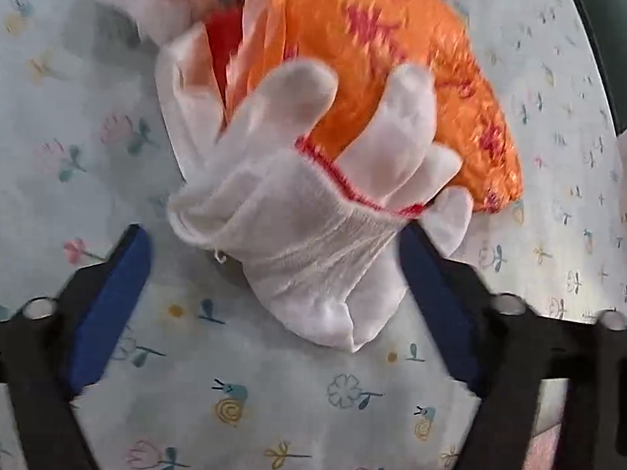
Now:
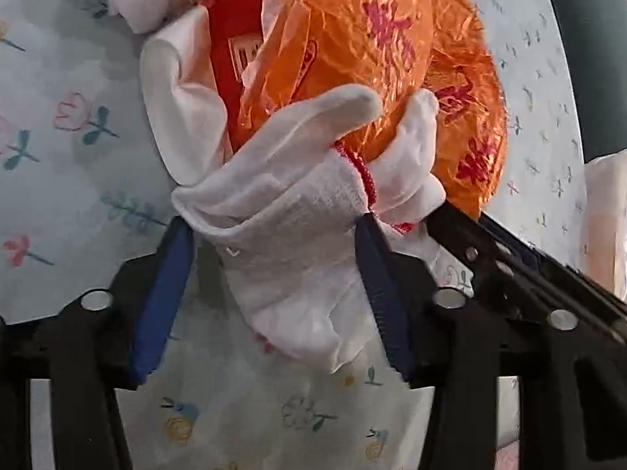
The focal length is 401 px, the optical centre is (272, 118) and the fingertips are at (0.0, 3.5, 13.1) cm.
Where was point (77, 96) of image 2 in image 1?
[119, 114]
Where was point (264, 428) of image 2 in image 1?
[311, 407]
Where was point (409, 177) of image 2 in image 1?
[402, 155]
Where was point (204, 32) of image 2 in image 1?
[204, 47]
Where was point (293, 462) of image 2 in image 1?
[342, 442]
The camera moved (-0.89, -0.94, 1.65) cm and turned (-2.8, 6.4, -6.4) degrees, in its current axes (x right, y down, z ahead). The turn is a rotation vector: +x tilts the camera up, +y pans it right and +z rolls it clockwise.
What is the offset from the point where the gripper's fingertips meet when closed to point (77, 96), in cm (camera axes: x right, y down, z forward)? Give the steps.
Match in image 1: (119, 114)
Lens distortion: noticeable, but triangulation still works here
Corrected for the turn = (119, 114) rotated by (2.8, -6.4, 6.4) degrees = (67, 73)
Disparity in y = 73 - 96 = -23 px
Pixels from centre = 73 - 118 = -45 px
Depth = (focal length × move down - pixels from centre × move ahead) / disparity = (401 × (-0.94) - (-45) × 1.65) / (-23) = (-376.94 - (-74.25)) / (-23) = -302.69 / (-23) = 13.2 cm
Right of the camera ≈ -7.0 cm
Down from the camera ≈ -0.8 cm
Offset = (right, down, depth) - fingertips = (-7.0, -0.8, 13.2) - (0.0, 3.5, 13.1) = (-7.0, -4.3, 0.1) cm
Between the fingers? no
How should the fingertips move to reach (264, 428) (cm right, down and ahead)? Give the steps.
Match in image 1: (311, 407)
Lens distortion: too large to triangulate
Depth by eye ≈ 12.4 cm
Right of the camera ≈ -0.3 cm
Down from the camera ≈ 12.3 cm
Offset = (right, down, depth) - fingertips = (-0.3, 12.3, 12.4) - (0.0, 3.5, 13.1) = (-0.3, 8.8, -0.7) cm
Between the fingers? no
